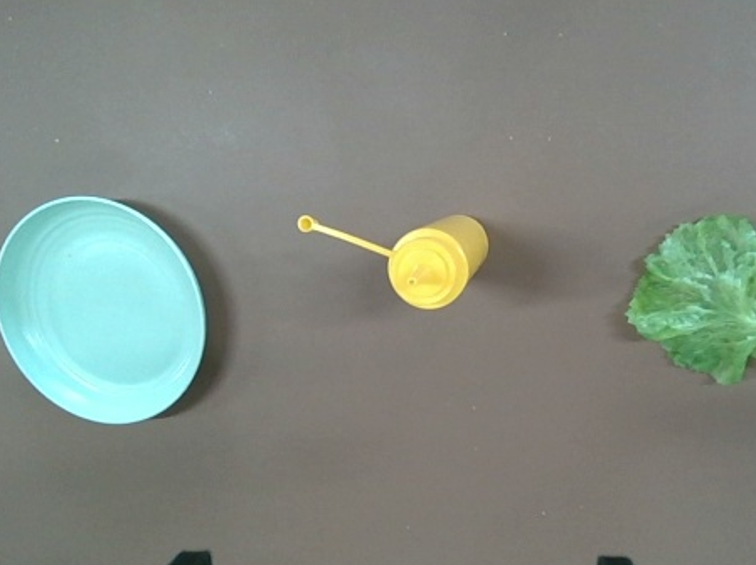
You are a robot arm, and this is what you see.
Query: Starting at the green lettuce leaf in the picture, which direction, left or right, leads horizontally to the yellow squeeze bottle at (436, 256)?
Result: left
Query: If a pointer moved straight across the picture from right to left, would it pass the yellow squeeze bottle at (436, 256) before the green lettuce leaf?
Result: no
